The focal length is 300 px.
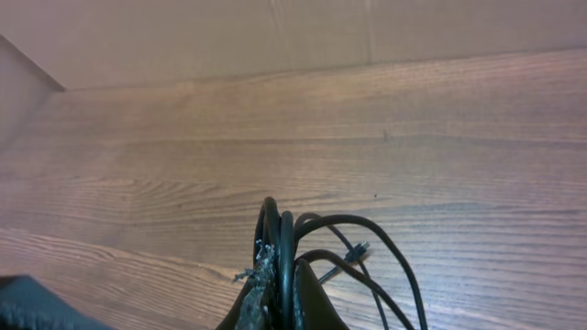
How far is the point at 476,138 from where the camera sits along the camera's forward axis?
389 millimetres

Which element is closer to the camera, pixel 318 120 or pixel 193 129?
pixel 318 120

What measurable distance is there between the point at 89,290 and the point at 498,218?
56.2 cm

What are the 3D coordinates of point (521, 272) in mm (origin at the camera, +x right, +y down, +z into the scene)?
(233, 111, 299)

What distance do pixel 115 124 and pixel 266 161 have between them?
407mm

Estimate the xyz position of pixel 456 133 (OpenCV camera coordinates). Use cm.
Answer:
(22.4, -4.1, 40.1)

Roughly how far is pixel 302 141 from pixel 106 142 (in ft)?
1.443

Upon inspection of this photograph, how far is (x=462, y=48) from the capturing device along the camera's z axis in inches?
18.09

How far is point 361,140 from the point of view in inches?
17.35

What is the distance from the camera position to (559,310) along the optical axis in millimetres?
275

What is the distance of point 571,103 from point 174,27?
62.6cm

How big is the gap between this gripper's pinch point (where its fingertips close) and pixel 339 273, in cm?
27.9

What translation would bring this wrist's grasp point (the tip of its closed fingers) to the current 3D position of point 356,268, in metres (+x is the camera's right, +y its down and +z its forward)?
(0.077, 0.089, 0.255)

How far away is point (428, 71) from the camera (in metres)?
0.473

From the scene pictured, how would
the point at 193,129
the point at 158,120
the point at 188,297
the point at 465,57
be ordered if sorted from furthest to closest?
the point at 158,120, the point at 193,129, the point at 465,57, the point at 188,297

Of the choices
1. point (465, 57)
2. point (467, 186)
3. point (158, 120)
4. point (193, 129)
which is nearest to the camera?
point (467, 186)

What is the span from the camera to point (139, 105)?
668 millimetres

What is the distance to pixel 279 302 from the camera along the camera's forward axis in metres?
0.072

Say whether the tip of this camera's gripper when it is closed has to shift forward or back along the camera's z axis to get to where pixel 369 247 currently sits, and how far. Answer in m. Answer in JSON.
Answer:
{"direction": "forward", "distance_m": 0.261}

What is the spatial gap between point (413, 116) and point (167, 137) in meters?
0.444

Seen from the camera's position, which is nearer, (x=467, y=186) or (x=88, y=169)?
(x=467, y=186)

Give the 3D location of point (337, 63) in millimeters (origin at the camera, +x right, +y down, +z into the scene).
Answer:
(85, -181, 539)

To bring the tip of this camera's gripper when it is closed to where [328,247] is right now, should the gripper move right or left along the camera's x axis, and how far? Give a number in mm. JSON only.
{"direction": "right", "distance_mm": 47}

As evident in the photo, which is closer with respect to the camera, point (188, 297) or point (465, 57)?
point (188, 297)

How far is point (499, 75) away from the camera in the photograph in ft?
1.409

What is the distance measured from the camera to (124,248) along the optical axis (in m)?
0.464
